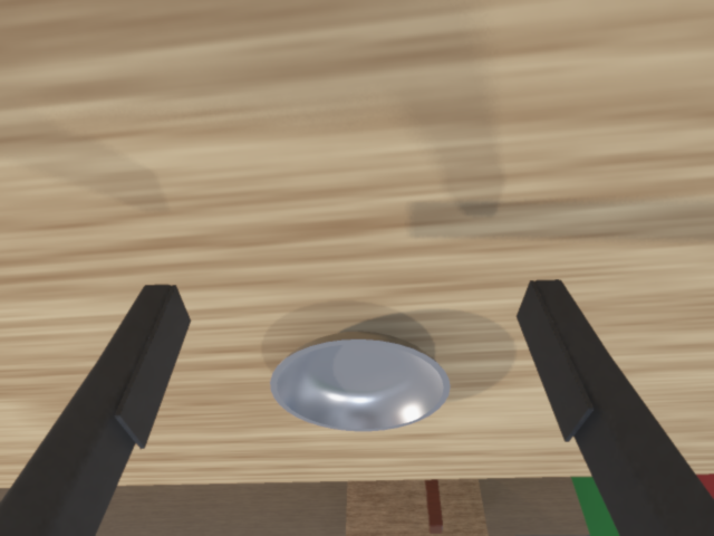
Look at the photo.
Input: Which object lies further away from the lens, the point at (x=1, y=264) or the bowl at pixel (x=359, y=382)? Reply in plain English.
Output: Of the pair the point at (x=1, y=264) and the bowl at pixel (x=359, y=382), the one farther out is the bowl at pixel (x=359, y=382).
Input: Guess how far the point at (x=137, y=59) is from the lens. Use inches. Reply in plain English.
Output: Along the camera's viewing axis, the point at (x=137, y=59) is 4.2 inches out.
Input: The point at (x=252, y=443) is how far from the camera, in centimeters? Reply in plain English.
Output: The distance between the lens and the point at (x=252, y=443) is 27.2 centimeters.
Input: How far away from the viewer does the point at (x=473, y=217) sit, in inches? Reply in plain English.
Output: The depth of the point at (x=473, y=217) is 5.5 inches.
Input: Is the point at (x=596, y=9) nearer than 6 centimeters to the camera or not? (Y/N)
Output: N.
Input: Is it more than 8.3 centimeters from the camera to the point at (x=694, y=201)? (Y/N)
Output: Y.
